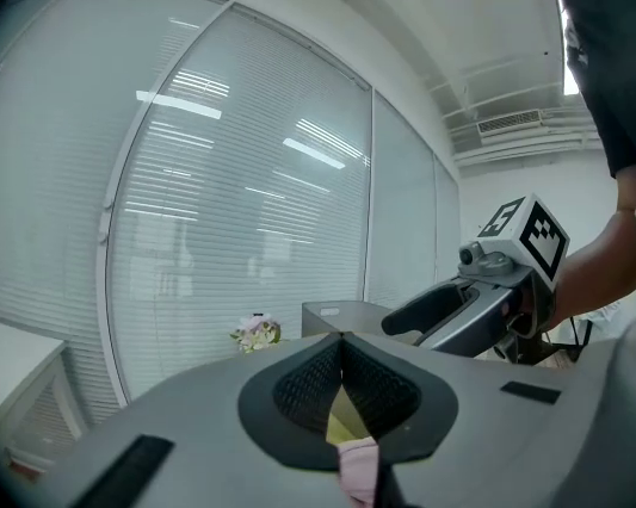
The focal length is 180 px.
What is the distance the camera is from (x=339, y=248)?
88.0 cm

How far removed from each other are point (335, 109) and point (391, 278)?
3.587ft

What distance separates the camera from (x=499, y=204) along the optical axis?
5.851 feet

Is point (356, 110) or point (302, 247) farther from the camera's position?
point (356, 110)

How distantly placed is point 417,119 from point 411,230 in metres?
1.209

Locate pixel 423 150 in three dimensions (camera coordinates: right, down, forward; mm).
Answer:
(1012, -1017, 1423)

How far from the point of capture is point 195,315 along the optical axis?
54.4 cm

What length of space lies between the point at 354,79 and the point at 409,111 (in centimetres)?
75.2

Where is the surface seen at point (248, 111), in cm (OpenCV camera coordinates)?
(-29.5, -56.8, 59.3)

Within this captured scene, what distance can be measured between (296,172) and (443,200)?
1809mm

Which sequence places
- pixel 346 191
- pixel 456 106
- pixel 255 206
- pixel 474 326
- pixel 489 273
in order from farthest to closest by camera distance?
pixel 456 106 > pixel 346 191 > pixel 255 206 > pixel 489 273 > pixel 474 326

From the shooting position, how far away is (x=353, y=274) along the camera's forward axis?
940 millimetres

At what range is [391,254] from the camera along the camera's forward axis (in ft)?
3.649

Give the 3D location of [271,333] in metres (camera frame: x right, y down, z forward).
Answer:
(-0.138, 0.231, 0.503)

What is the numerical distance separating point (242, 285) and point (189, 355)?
1.049 feet

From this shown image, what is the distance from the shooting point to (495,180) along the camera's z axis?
1.811m

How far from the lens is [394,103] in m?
1.117

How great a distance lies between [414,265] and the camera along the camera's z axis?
1.300 meters

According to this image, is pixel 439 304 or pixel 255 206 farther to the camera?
pixel 255 206

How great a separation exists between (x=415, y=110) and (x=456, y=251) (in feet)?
5.956

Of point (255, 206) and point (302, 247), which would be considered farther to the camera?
point (302, 247)

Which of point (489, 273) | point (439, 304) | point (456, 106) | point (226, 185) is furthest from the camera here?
point (456, 106)

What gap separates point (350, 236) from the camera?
916mm
